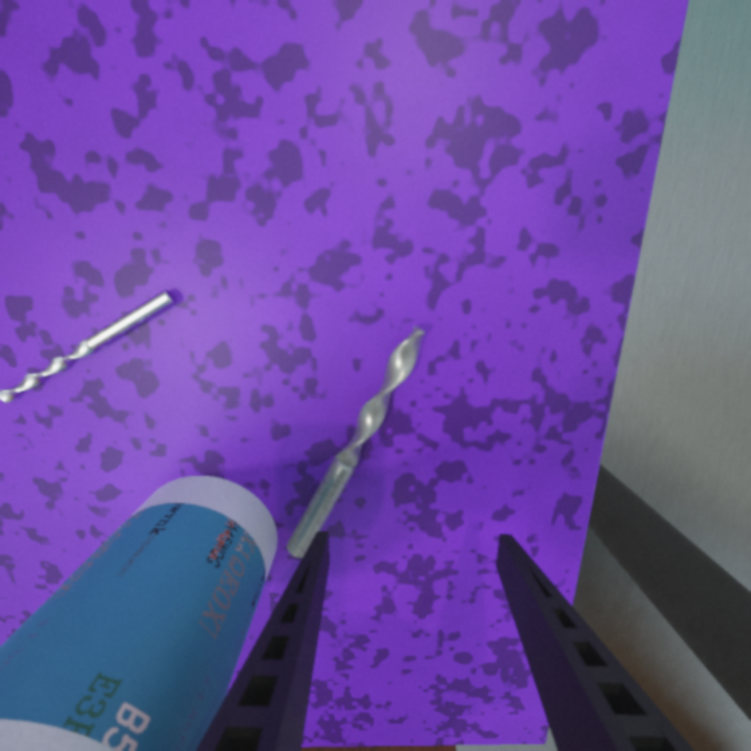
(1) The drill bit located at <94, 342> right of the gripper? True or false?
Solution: false
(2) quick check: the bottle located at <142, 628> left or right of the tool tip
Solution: left
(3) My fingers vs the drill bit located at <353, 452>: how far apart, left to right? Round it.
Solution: left 2 centimeters
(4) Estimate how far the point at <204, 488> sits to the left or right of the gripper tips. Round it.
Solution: left 7 centimeters
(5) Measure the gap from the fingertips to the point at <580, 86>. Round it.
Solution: about 13 centimeters
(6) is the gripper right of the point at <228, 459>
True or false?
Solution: true
